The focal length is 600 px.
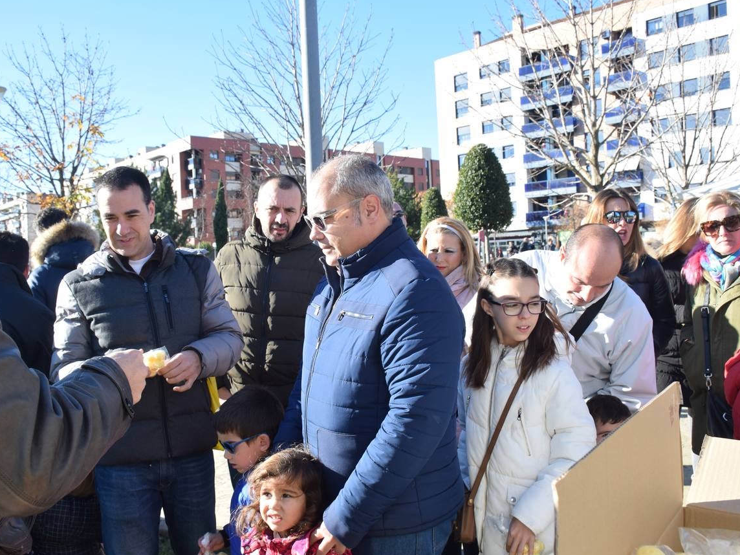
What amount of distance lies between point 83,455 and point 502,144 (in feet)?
187

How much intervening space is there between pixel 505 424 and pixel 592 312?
0.93 meters

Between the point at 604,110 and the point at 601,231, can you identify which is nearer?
the point at 601,231

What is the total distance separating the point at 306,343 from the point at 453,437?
27.1 inches

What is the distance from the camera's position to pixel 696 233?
14.9ft

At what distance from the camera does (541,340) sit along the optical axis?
2.61 m

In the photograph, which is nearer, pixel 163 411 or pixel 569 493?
pixel 569 493

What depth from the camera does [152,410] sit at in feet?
9.19

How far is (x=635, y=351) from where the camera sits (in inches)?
118

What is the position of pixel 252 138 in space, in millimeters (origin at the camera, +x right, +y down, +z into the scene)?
(-1588, -1884, 8062)

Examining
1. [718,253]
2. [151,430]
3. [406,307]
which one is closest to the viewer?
[406,307]

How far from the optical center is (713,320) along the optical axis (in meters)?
3.83

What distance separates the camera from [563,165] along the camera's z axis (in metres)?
13.5

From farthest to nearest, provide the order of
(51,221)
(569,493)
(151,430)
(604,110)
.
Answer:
(604,110)
(51,221)
(151,430)
(569,493)

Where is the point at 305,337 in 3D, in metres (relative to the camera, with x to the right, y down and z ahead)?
(-0.27, 0.25, 2.51)

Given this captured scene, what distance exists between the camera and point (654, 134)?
1673cm

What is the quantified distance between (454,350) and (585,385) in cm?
145

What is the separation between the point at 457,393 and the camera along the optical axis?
208 centimetres

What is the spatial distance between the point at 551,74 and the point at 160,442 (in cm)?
1225

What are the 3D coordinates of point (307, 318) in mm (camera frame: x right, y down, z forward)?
(-268, 175, 2569)

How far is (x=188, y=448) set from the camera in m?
2.85

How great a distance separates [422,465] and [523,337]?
0.86 metres
